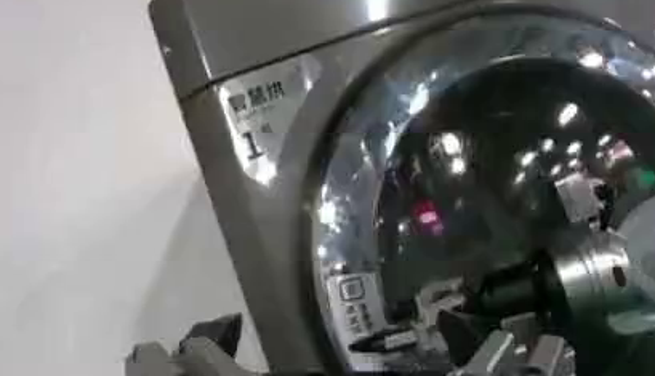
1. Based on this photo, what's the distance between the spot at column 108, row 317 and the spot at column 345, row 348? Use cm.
Around 85.8 cm
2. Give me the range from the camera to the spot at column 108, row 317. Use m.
Around 1.215 m
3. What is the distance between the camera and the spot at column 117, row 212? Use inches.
Around 50.2 in
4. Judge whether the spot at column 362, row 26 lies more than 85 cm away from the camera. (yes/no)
No
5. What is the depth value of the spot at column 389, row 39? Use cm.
Around 64.9 cm
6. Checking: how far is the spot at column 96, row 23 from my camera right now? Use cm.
Around 137.3 cm
